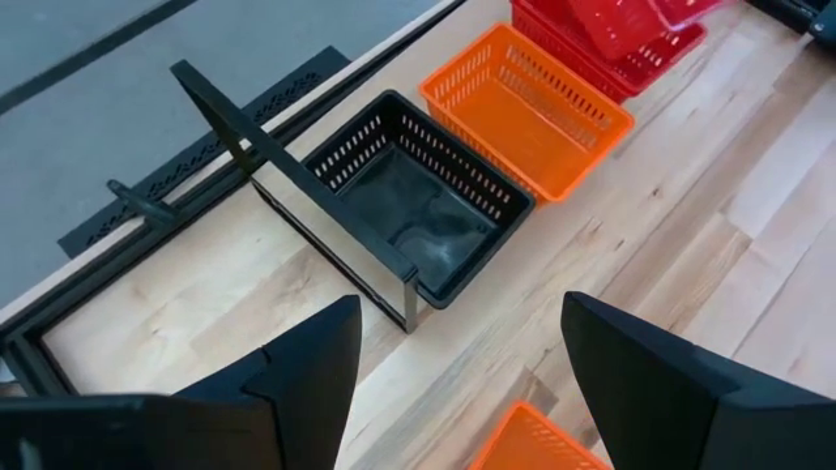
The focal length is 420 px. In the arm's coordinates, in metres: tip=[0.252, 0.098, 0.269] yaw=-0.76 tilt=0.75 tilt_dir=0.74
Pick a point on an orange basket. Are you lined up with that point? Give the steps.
Orange basket: at (510, 98)
Going straight down, the gripper lands at: (415, 388)
Error right in the image ≈ 0.093 m
Error up in the image ≈ 0.276 m
Image right, in the arm's axes = (cos(yaw), sin(yaw)) = (cos(-0.76), sin(-0.76)) = (0.725, -0.689)
Image up, in the arm's axes = (-sin(yaw), cos(yaw)) = (0.689, 0.725)
Move = error right × image right + error up × image up = 0.093 × (0.725, -0.689) + 0.276 × (0.689, 0.725) = (0.258, 0.136) m
Goal = tip + move = (0.252, 0.098) + (0.258, 0.136) = (0.510, 0.234) m
Distance to move = √(0.258² + 0.136²) = 0.292 m
Lined up (within 0.02 m)? 0.292 ≥ 0.02, so no
